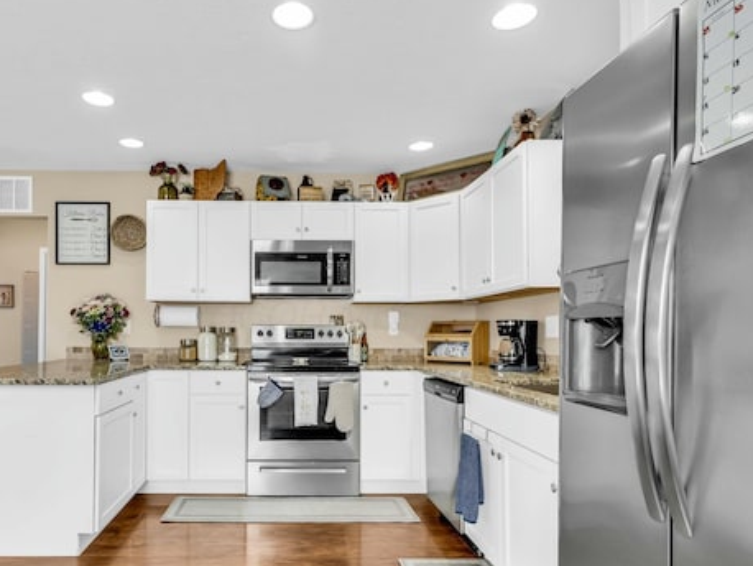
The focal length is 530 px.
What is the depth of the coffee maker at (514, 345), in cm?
309.8
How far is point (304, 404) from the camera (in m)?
3.46
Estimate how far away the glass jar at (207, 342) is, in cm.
406.2
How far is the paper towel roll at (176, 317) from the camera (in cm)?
421.1
